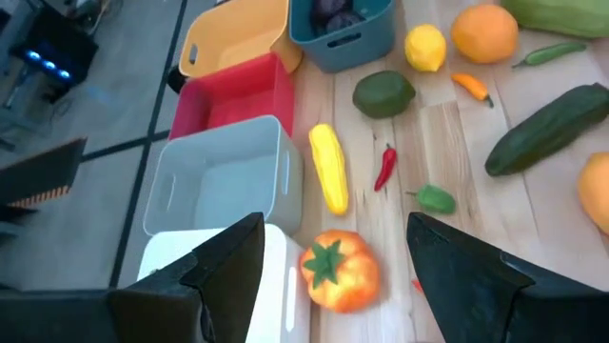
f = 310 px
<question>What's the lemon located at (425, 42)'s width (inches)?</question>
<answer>1.8 inches.</answer>
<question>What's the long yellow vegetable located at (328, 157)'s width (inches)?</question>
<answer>1.3 inches.</answer>
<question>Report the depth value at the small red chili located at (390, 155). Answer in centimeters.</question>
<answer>36.7 centimeters.</answer>
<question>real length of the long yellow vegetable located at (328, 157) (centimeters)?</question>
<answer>11.7 centimeters.</answer>
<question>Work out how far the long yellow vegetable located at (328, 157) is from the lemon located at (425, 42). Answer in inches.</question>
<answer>7.3 inches.</answer>
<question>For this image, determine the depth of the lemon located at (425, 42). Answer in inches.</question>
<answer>14.7 inches.</answer>
